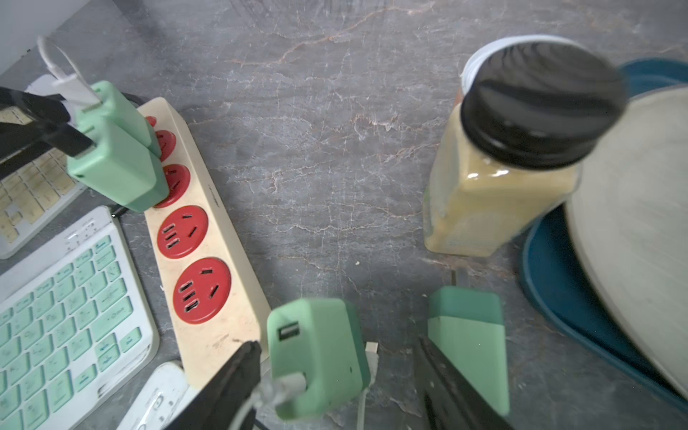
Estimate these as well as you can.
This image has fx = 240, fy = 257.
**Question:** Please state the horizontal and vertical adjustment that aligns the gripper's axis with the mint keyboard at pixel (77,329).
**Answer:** left: 19.2 cm, down: 6.2 cm

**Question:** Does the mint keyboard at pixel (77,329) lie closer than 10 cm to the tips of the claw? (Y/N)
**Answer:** N

